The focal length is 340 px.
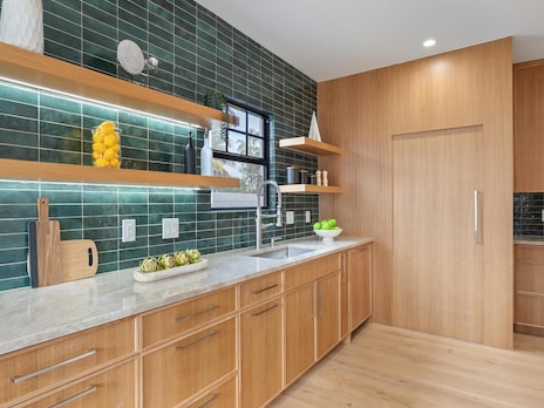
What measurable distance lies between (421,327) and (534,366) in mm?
858

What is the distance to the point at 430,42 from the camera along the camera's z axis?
2.97m

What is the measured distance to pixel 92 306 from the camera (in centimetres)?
117

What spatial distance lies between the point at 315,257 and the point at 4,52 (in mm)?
1996

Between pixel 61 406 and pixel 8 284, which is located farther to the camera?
pixel 8 284

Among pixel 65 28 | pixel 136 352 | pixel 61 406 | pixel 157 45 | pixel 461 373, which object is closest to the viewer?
pixel 61 406

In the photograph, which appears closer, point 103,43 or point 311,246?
point 103,43

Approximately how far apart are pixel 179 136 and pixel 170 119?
147mm

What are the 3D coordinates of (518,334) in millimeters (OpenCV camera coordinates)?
(2350, 1247, 3336)

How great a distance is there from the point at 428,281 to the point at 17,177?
3.31 metres

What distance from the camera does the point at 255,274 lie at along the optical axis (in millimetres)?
1801

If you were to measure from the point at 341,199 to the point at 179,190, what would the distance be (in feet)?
6.92

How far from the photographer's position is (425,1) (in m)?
2.37

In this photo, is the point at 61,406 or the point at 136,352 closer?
the point at 61,406

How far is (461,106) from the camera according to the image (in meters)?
3.10

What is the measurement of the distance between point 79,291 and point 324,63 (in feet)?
9.77

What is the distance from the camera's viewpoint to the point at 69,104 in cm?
157

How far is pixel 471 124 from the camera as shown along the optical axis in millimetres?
3055

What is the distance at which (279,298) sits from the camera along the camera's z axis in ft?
6.74

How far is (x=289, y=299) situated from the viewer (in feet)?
7.07

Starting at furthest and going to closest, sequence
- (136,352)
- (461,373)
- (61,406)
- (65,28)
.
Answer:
(461,373) > (65,28) > (136,352) > (61,406)

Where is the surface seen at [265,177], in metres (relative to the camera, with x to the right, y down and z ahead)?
(-0.06, -0.24, 3.06)

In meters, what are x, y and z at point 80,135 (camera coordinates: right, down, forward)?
(-0.93, -0.33, 1.61)
